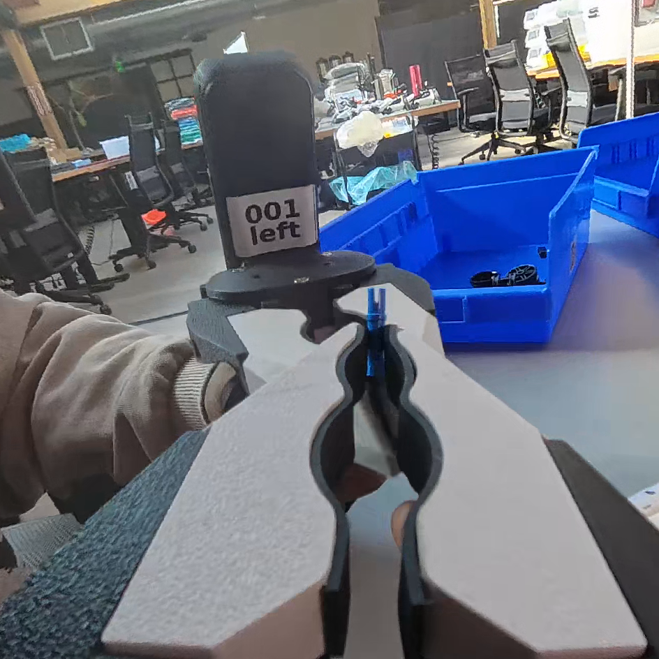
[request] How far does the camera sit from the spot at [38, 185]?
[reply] 345.7cm
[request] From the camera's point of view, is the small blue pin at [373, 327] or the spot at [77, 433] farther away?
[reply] the spot at [77, 433]
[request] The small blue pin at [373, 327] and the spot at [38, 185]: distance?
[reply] 377.6cm
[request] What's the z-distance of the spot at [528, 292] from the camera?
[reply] 40.1cm
